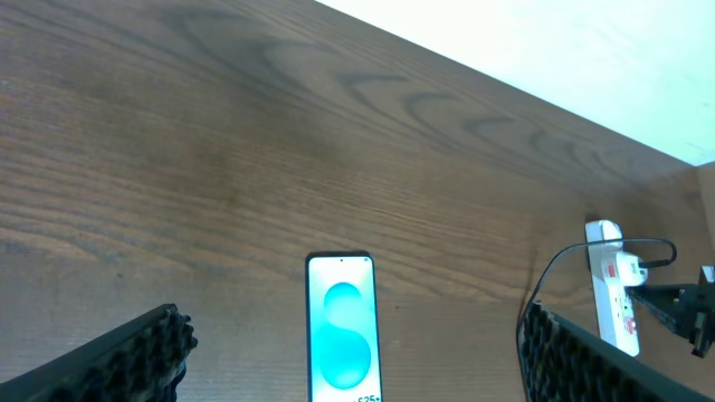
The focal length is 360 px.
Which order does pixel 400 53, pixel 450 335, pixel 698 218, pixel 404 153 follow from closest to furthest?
1. pixel 450 335
2. pixel 404 153
3. pixel 400 53
4. pixel 698 218

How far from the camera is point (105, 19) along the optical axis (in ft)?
1.118

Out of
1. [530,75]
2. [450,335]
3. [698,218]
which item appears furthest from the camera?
[698,218]

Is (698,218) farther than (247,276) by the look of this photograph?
Yes

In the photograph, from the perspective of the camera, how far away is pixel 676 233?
72.2 centimetres

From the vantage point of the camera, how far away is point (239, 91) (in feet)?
1.259

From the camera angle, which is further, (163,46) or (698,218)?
(698,218)

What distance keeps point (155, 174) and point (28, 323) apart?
143 millimetres

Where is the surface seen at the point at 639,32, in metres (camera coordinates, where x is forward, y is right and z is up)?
(0.482, 0.374, 0.226)

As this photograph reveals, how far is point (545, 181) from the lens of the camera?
22.68 inches

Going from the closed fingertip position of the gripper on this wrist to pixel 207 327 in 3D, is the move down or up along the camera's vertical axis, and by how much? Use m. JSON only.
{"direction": "down", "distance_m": 0.077}

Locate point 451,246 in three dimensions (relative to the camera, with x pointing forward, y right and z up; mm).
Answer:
(460, 116, -57)

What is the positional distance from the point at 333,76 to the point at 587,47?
1.204ft

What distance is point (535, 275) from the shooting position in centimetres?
51.4

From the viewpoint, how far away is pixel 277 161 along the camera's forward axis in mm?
384

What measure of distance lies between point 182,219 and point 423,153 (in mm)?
296

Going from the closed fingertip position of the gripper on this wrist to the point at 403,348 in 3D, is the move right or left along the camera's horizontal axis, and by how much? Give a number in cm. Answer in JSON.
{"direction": "right", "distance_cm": 4.8}

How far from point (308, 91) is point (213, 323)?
0.267 metres

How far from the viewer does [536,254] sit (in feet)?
1.726

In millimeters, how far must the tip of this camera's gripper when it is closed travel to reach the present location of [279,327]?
273

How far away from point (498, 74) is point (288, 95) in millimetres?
355

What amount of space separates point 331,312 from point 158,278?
0.524ft

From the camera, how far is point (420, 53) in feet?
1.707

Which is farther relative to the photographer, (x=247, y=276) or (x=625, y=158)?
(x=625, y=158)

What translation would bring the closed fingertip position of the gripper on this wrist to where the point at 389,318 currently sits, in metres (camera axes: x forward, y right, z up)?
(0.301, 0.032, -0.095)

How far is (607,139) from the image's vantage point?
69.4cm

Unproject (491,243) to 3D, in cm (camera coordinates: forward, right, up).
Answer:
(49.0, 17.6, -5.8)
